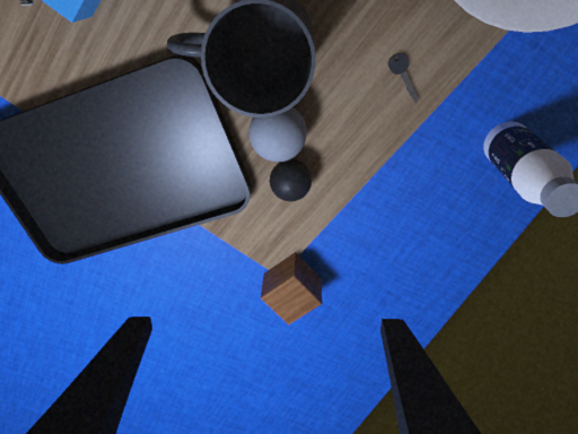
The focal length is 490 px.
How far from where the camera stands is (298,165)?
0.491 meters

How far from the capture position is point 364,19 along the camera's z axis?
1.479ft

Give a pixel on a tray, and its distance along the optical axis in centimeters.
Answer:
[122, 162], 52.5 centimeters

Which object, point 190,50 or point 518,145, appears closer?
point 190,50

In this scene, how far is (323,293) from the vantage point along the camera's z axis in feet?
1.981

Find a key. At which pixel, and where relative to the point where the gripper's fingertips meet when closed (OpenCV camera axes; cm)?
[401,70], offset (11.5, -17.2, 32.4)

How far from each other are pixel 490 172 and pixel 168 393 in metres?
0.523

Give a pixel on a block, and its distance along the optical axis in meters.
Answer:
[291,288], 0.538 meters

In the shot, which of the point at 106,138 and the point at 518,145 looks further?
the point at 106,138

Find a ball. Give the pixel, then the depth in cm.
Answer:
(278, 136), 44.9 cm

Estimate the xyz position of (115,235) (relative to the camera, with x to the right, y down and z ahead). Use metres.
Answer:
(-0.203, 0.022, 0.569)

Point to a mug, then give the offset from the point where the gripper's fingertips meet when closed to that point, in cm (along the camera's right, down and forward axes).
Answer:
(255,55), offset (-2.5, -18.5, 32.2)

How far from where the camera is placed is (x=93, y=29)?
0.464 m

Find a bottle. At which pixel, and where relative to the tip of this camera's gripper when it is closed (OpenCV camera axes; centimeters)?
(533, 168), offset (21.3, -7.2, 26.6)

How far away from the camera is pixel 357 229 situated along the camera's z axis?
55.9 centimetres

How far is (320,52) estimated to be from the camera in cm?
46.6

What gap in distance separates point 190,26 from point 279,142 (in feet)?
0.458

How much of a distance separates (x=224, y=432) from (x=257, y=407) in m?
0.077

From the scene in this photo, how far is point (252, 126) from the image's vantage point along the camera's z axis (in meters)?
0.461

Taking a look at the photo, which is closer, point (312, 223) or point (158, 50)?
point (158, 50)

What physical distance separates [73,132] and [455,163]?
404 mm

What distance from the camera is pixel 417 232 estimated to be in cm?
55.8

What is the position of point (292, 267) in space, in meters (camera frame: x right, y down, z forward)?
(0.004, 0.057, 0.548)
